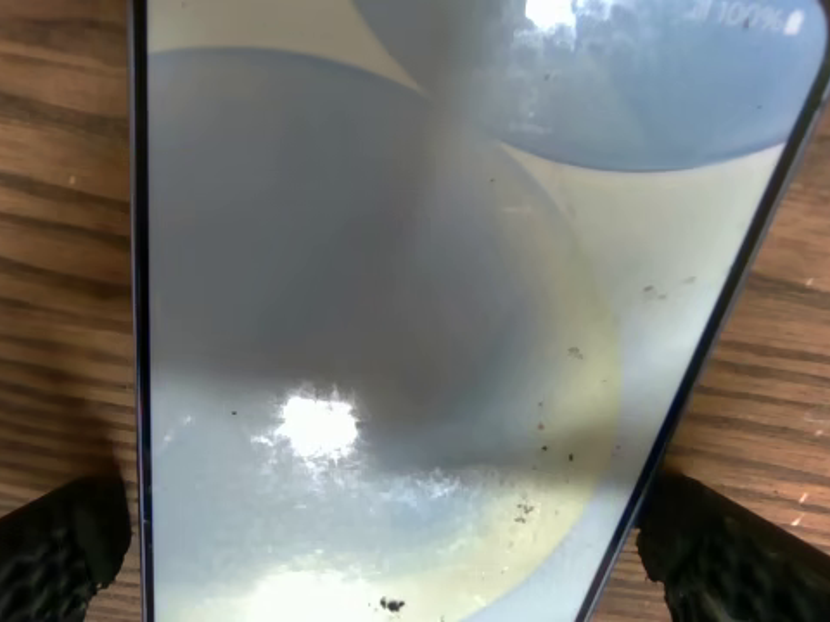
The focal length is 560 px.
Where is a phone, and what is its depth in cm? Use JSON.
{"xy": [459, 182], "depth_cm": 6.4}
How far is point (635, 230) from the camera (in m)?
0.067
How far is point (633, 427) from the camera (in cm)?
8.0
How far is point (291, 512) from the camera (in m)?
0.085
